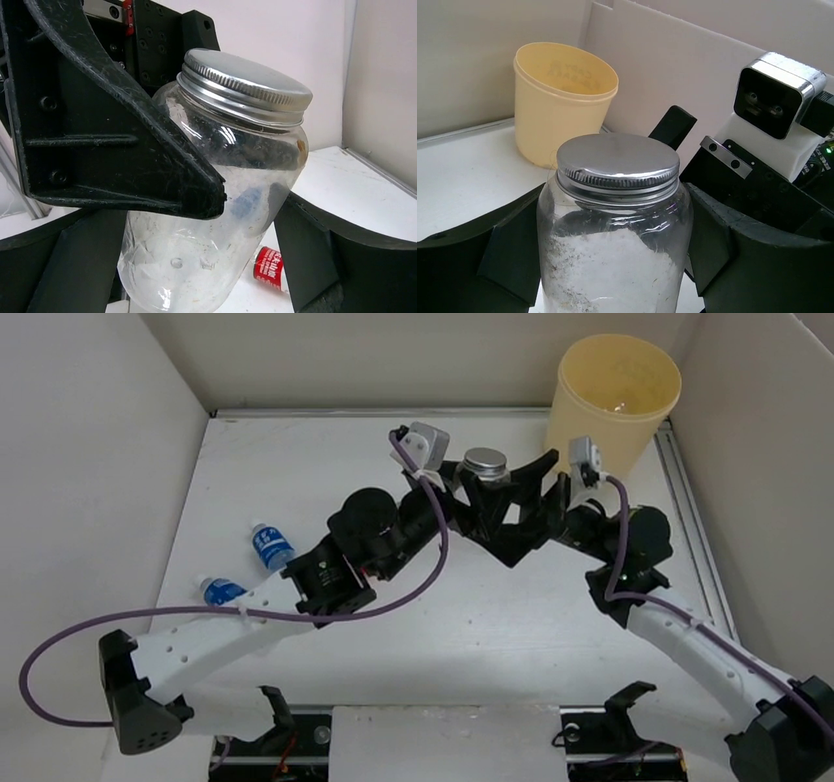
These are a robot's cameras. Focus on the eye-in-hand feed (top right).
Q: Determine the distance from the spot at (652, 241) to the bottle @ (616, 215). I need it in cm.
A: 1.8 centimeters.
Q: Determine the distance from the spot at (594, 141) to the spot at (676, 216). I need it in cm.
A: 4.9 centimeters.
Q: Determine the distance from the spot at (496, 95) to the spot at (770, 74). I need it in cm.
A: 72.2 centimeters.
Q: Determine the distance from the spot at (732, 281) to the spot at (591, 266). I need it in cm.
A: 5.0 centimeters.
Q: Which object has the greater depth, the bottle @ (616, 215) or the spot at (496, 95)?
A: The spot at (496, 95).
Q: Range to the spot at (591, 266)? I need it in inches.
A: 3.8 inches.
